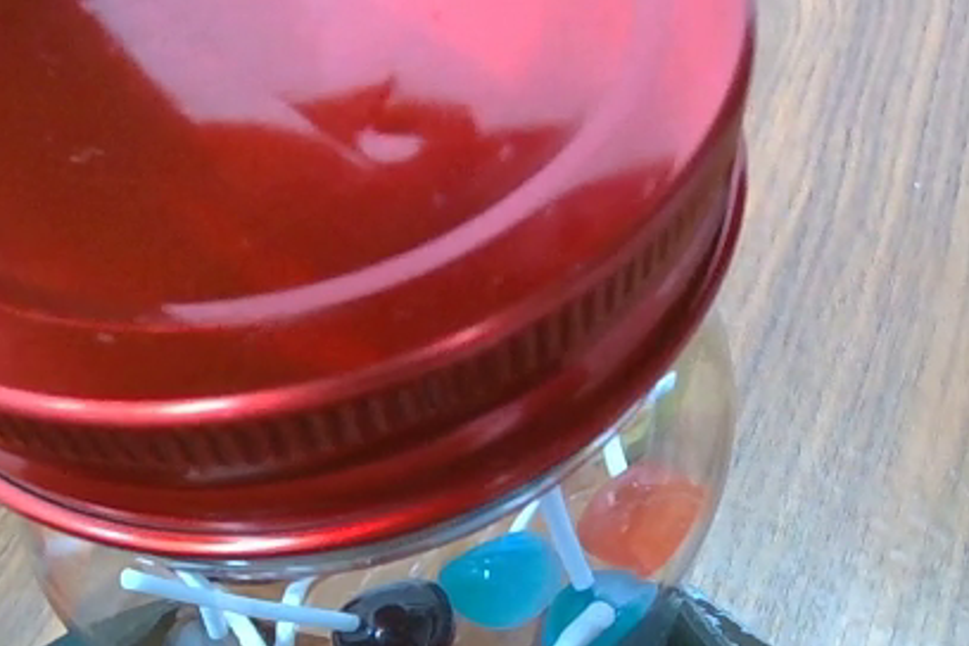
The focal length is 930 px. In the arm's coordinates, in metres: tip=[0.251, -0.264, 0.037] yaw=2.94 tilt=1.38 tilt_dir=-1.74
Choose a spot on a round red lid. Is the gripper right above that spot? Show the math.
Round red lid: at (267, 188)
Where the gripper would land: (429, 606)
Gap right in the picture ≈ 0.007 m, ignoring height (the point only appears left of the landing spot because of the viewpoint)
Gap up in the picture ≈ -0.015 m, ignoring height (the point only appears above the landing spot because of the viewpoint)
Picture right, in the arm's axes = (cos(yaw), sin(yaw)) = (cos(2.94), sin(2.94)) = (-0.980, 0.200)
Picture up, in the arm's axes = (-sin(yaw), cos(yaw)) = (-0.200, -0.980)
Move = gap right × picture right + gap up × picture up = 0.007 × (-0.980, 0.200) + (-0.015) × (-0.200, -0.980) = (-0.004, 0.016) m
New position = tip + move = (0.251, -0.264) + (-0.004, 0.016) = (0.247, -0.248) m
Distance to move = √((-0.004)² + 0.016²) = 0.016 m
Lined up (within 0.02 m)? 0.016 < 0.02, so yes
